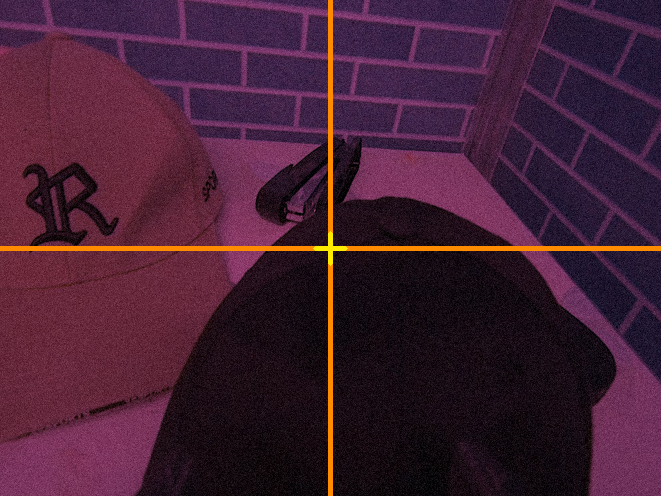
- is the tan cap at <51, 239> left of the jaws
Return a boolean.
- true
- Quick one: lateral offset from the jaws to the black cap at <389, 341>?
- 22 millimeters to the right or so.
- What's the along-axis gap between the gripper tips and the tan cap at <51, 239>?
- Approx. 141 millimeters.
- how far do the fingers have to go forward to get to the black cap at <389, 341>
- 35 millimeters along the approach axis.
